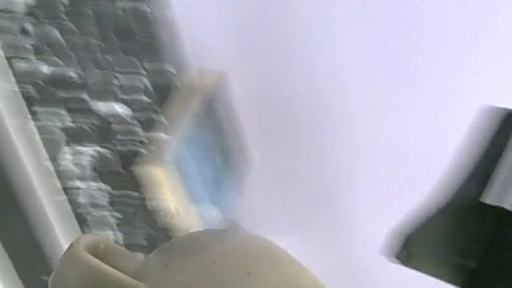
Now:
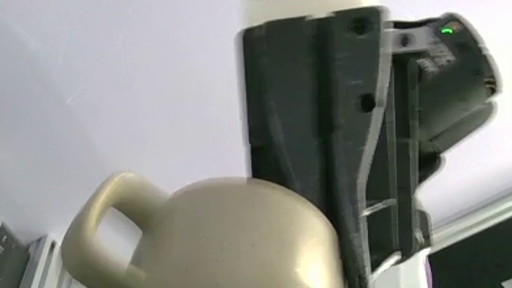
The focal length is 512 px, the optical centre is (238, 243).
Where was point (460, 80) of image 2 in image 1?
out of view
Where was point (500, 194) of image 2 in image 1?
out of view
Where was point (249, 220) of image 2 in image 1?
moved
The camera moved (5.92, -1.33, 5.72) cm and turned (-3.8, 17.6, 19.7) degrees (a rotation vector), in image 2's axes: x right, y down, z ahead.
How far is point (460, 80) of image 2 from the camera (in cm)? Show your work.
Same point in image 1: out of view, so can't triangulate
Depth ≈ 26.7 cm
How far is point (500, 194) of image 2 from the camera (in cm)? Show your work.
Same point in image 1: out of view, so can't triangulate
Depth ≈ 81.0 cm
